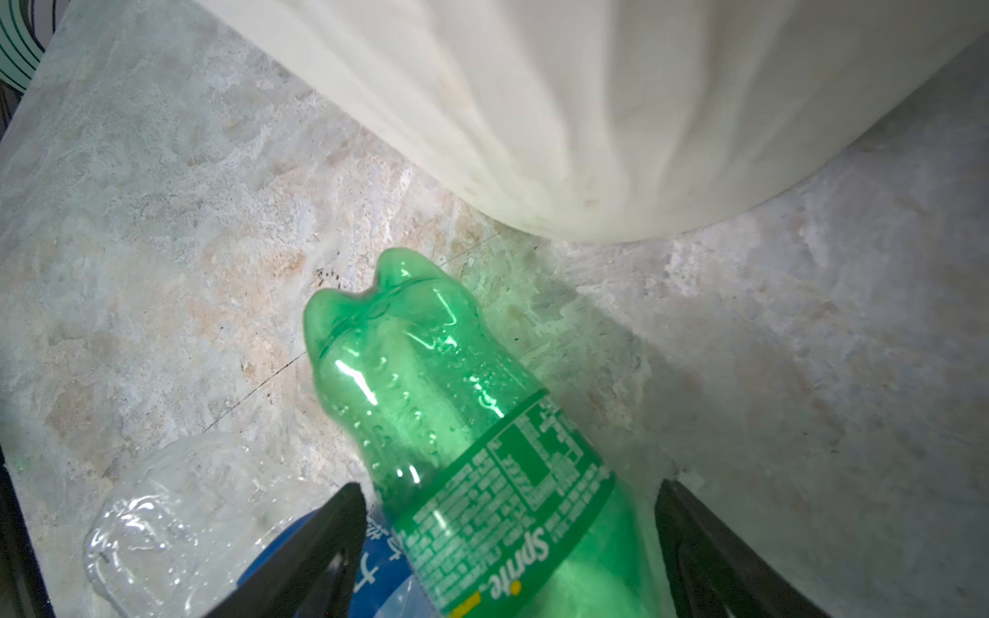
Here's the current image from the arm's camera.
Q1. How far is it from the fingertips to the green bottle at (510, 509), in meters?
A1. The fingertips are 0.017 m from the green bottle at (510, 509).

